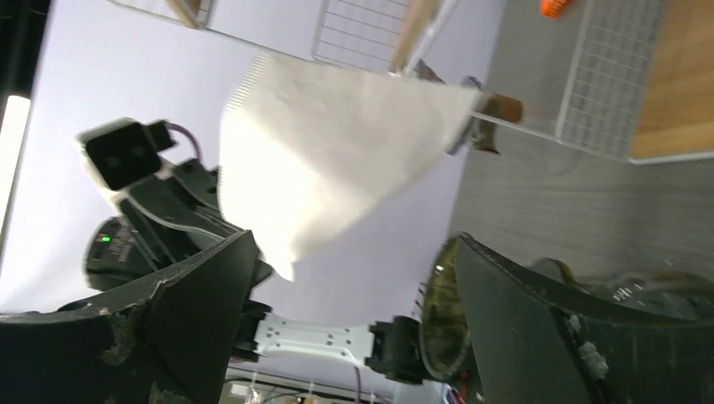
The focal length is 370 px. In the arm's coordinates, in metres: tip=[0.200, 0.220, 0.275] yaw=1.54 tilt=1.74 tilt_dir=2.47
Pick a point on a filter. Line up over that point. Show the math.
Filter: pixel (338, 168)
Spot straight below the gripper: right of the picture
Gap right in the picture: about 0.028 m (measured parallel to the ground, though from here the point appears left of the landing spot)
Gap up in the picture: about 0.008 m
Picture right, in the arm's axes = (cos(yaw), sin(yaw)) = (cos(1.54), sin(1.54)) = (0.031, 1.000)
Picture up, in the arm's axes = (-sin(yaw), cos(yaw)) = (-1.000, 0.031)
Move = gap right * picture right + gap up * picture up = 0.028 * (0.031, 1.000) + 0.008 * (-1.000, 0.031) = (-0.007, 0.028) m
New position = tip + move = (0.200, 0.220) + (-0.007, 0.028) = (0.193, 0.248) m
Distance to move = sqrt((-0.007)^2 + 0.028^2) = 0.029 m
Already lined up (within 0.02 m)? 0.029 >= 0.02, so no
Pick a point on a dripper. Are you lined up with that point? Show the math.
Dripper: pixel (439, 313)
Spot straight below the gripper: right of the picture
Gap right in the picture: about -0.083 m
Gap up in the picture: about 0.135 m
Picture right, in the arm's axes = (cos(yaw), sin(yaw)) = (cos(1.54), sin(1.54)) = (0.031, 1.000)
Picture up, in the arm's axes = (-sin(yaw), cos(yaw)) = (-1.000, 0.031)
Move = gap right * picture right + gap up * picture up = -0.083 * (0.031, 1.000) + 0.135 * (-1.000, 0.031) = (-0.138, -0.079) m
New position = tip + move = (0.200, 0.220) + (-0.138, -0.079) = (0.062, 0.141) m
Distance to move = sqrt((-0.138)^2 + (-0.079)^2) = 0.159 m
Lined up (within 0.02 m)? 0.159 >= 0.02, so no
